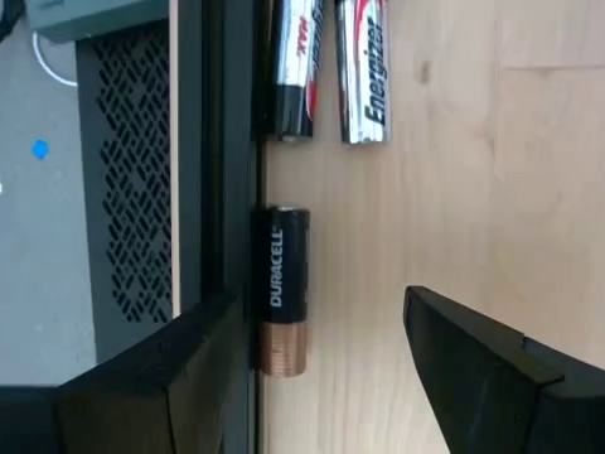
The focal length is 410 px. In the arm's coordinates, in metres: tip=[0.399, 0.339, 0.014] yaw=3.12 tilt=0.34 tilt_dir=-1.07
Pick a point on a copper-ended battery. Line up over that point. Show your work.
Copper-ended battery: pixel (281, 307)
Spot straight below the gripper: (337, 292)
Error right in the picture ~ -0.014 m
Error up in the picture ~ -0.001 m
Picture right, in the arm's axes = (cos(yaw), sin(yaw)) = (cos(3.12), sin(3.12)) = (-1.000, 0.022)
Picture up, in the arm's axes = (-sin(yaw), cos(yaw)) = (-0.022, -1.000)
Move = error right * picture right + error up * picture up = -0.014 * (-1.000, 0.022) + (-0.001) * (-0.022, -1.000) = (0.014, 0.001) m
New position = tip + move = (0.399, 0.339) + (0.014, 0.001) = (0.413, 0.340) m
Distance to move = sqrt(0.014**2 + 0.001**2) = 0.014 m
Lined up before moving (within 0.02 m)? 0.014 < 0.02, so yes
